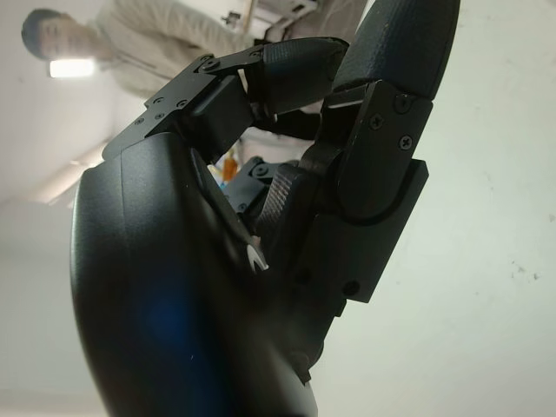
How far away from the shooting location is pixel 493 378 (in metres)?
0.142

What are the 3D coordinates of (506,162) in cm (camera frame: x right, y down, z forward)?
(13.7, -2.3, 14.8)

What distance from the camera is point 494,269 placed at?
0.492ft

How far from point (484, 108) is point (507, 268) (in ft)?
0.327

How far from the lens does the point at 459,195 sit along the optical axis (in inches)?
7.05

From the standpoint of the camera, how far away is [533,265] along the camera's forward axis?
130mm

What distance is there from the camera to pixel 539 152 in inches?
5.16

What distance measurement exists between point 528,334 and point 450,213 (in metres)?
0.083

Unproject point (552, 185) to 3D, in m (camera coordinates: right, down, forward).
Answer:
(0.139, -0.008, 0.124)

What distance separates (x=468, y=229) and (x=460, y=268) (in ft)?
0.089

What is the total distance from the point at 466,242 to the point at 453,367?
0.084 m

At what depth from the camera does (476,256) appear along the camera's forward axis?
0.533 ft

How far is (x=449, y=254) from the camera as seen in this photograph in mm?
182

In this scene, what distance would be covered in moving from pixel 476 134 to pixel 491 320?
11.6 cm

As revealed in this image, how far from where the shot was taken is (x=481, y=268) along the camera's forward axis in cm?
15.8

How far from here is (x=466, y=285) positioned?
167mm

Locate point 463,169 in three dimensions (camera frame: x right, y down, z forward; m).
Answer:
(0.133, -0.022, 0.177)

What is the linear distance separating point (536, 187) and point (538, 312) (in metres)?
0.064
